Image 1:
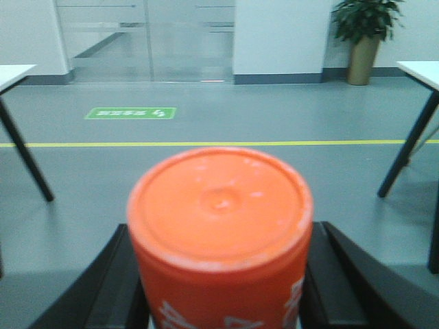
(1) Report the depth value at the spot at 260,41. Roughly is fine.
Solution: 3494 millimeters
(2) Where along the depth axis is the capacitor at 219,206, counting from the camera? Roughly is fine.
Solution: 83 millimeters
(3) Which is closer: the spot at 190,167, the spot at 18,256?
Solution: the spot at 190,167
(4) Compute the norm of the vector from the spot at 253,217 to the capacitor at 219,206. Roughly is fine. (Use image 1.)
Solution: 9 millimeters
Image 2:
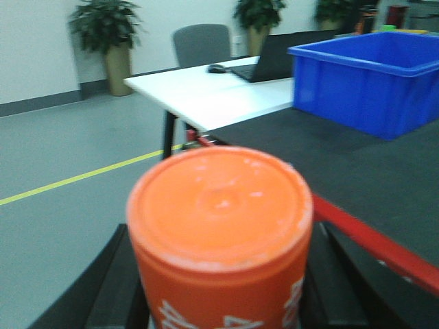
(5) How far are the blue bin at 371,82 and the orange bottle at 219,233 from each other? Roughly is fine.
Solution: 875 millimeters
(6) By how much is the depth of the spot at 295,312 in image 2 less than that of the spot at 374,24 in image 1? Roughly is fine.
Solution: 3207 millimeters
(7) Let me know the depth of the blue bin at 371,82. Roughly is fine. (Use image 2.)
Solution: 846 millimeters
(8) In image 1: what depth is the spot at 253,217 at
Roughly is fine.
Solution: 80 millimeters
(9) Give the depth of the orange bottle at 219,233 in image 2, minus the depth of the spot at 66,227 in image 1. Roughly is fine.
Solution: -1540 millimeters
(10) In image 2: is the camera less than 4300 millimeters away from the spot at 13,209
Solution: yes
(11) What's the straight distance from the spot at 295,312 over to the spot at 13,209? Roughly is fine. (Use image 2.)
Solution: 2113 millimeters
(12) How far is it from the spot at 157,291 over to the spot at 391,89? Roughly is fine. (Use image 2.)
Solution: 864 millimeters
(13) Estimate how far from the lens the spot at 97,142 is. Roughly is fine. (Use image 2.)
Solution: 2587 millimeters
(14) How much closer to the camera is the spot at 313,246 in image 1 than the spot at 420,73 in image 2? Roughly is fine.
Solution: 668 millimeters
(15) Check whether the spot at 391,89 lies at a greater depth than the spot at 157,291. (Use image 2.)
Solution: yes
